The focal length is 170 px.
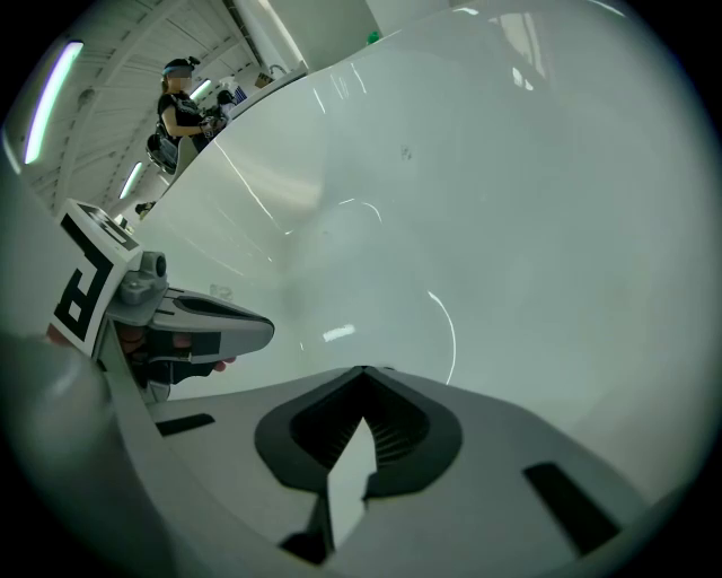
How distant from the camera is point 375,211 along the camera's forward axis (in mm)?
484

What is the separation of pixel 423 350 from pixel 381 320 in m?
0.109

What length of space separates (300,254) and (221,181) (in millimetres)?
482

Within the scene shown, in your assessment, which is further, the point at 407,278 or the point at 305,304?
the point at 305,304

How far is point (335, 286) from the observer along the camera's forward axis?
446 millimetres

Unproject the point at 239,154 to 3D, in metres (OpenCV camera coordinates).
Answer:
(-0.522, -0.563, 0.520)

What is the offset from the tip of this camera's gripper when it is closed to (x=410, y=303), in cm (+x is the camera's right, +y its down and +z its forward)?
(10.4, -1.9, 23.3)

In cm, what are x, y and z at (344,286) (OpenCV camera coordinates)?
(-4.6, -0.1, 43.5)

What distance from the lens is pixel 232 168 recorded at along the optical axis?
0.527m

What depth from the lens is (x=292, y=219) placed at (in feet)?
2.112

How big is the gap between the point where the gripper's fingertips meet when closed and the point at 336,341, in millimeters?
287

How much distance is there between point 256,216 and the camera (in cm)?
58.5

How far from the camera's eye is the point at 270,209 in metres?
0.618

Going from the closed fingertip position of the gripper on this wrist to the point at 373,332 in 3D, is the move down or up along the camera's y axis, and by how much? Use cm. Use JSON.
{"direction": "down", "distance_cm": 4.5}

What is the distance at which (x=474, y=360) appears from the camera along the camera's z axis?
220mm

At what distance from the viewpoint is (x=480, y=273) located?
0.728 feet

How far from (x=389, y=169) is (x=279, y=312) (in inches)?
18.57

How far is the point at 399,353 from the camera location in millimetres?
315

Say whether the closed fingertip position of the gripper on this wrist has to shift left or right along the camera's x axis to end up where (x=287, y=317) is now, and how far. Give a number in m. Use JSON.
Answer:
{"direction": "left", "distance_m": 0.205}

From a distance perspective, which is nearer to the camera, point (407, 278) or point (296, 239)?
point (407, 278)

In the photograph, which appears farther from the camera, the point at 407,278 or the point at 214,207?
the point at 214,207

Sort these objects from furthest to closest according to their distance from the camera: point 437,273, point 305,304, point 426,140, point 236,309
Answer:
point 305,304, point 437,273, point 426,140, point 236,309

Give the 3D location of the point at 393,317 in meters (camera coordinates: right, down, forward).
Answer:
(0.064, 0.066, 0.352)

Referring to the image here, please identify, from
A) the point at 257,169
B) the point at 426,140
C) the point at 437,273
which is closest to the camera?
the point at 426,140

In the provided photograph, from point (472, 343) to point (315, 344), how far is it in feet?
1.090

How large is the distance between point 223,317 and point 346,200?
0.583 m

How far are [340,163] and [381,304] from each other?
0.530 m
